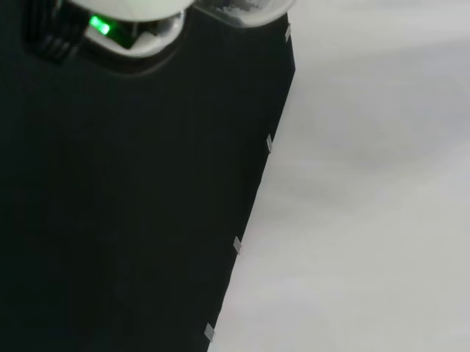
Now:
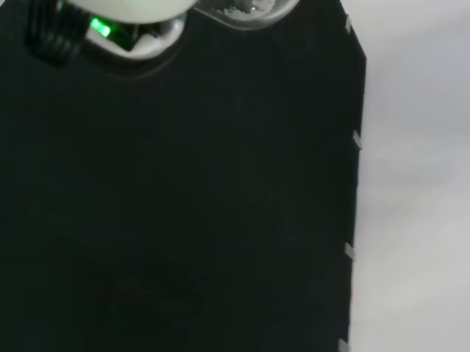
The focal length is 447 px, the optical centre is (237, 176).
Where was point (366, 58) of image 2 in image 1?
[295, 69]
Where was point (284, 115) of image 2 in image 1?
[213, 103]
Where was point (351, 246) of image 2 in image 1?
[239, 240]
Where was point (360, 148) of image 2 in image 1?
[269, 152]
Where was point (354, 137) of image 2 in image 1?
[267, 140]
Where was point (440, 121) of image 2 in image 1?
[344, 147]
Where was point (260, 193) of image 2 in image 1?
[173, 173]
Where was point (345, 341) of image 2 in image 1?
[212, 326]
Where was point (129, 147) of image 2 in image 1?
[57, 95]
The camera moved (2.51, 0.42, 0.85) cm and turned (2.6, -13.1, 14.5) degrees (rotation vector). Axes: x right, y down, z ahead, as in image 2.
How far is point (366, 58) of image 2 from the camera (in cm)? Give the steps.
Same point in image 1: (295, 69)
Lens distortion: small
With the camera's turn undone = (295, 69) rotated by (-2.6, 13.1, -14.5) degrees = (374, 61)
Disparity in x = 374 - 366 = 8 px, too small to triangulate
Depth ≈ 105.0 cm
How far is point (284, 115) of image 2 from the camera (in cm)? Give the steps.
Same point in image 1: (213, 103)
Lens distortion: small
With the camera's turn undone = (213, 103) rotated by (-2.6, 13.1, -14.5) degrees = (300, 118)
Disparity in x = 300 - 284 = 16 px
Pixels from centre = 300 - 237 = 63 px
Depth = (focal length · move right - pixels from centre · move ahead) / disparity = (447 · 2.51 - 63 · 0.85) / 16 = (1121.97 - 53.55) / 16 = 1068.42 / 16 = 66.8 cm
